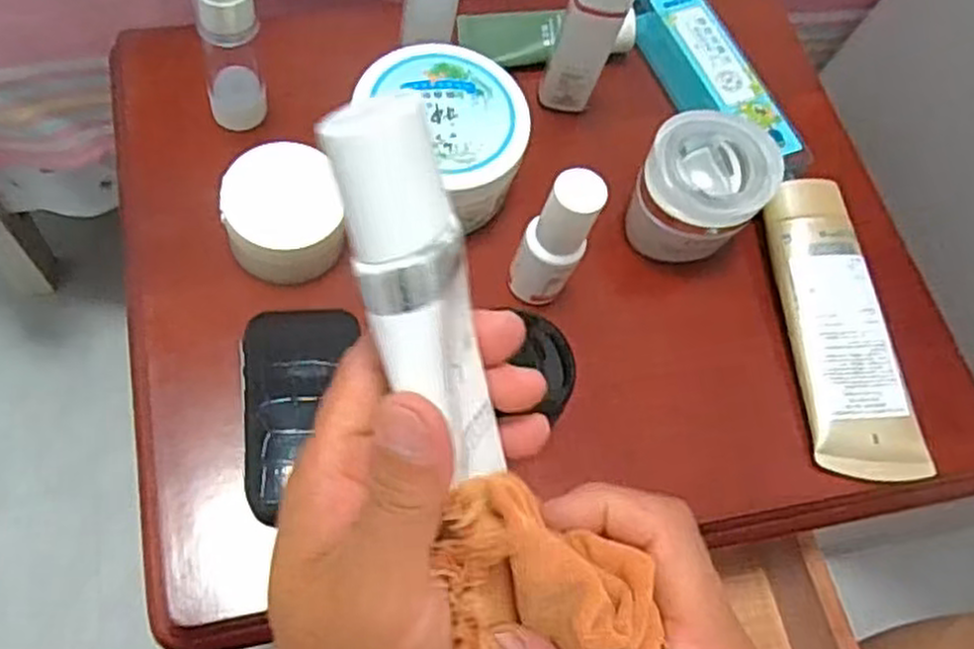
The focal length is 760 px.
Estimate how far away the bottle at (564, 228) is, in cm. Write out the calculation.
Endpoints: (591, 169), (524, 302)
Physical size: about 7.6 cm
Apparent size = sqrt((591 - 524)^2 + (302 - 169)^2) = 149 px
Depth = focal length * physical size / apparent size = 760 * 7.6 / 149 = 38.8 cm
